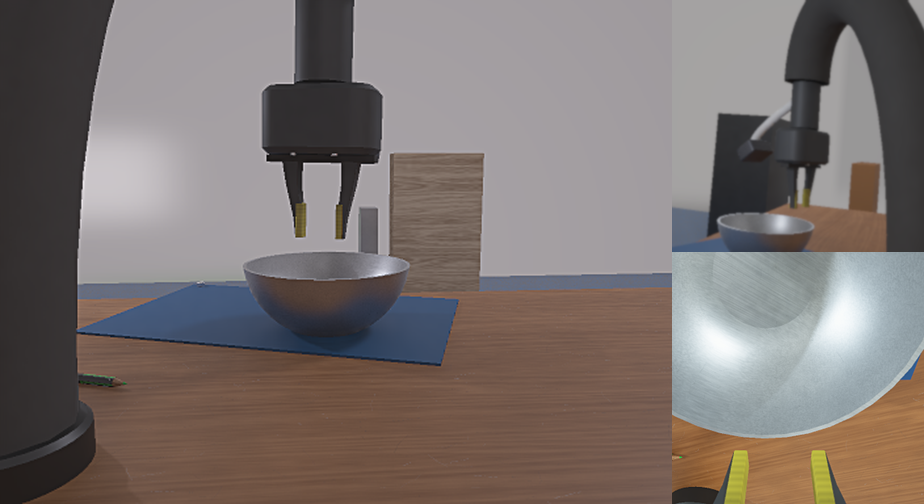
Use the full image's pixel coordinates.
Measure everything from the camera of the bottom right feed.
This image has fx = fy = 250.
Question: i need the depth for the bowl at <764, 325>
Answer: around 168 millimeters

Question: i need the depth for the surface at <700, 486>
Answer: around 289 millimeters

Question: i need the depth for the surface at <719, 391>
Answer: around 157 millimeters

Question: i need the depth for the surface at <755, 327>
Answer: around 168 millimeters

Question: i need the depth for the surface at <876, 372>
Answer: around 138 millimeters

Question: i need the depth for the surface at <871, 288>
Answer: around 139 millimeters

